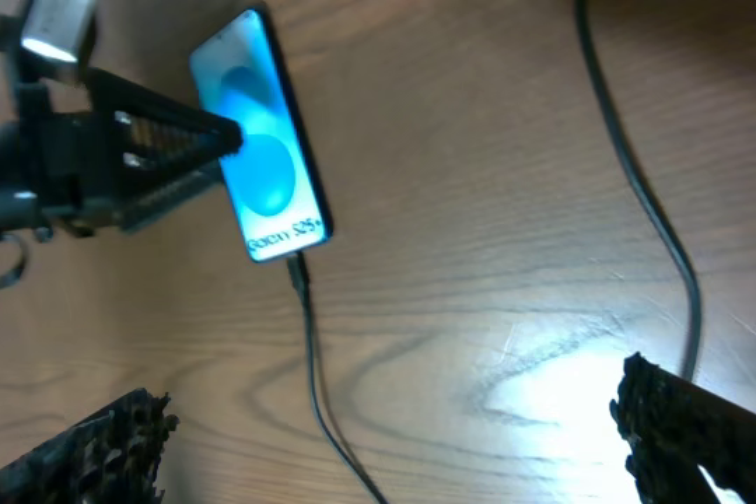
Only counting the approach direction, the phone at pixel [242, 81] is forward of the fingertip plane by 24.6 cm.
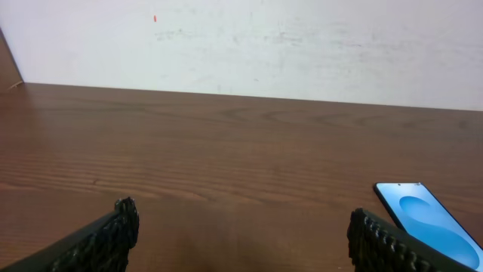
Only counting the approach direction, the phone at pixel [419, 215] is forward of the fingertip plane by 16.3 cm.
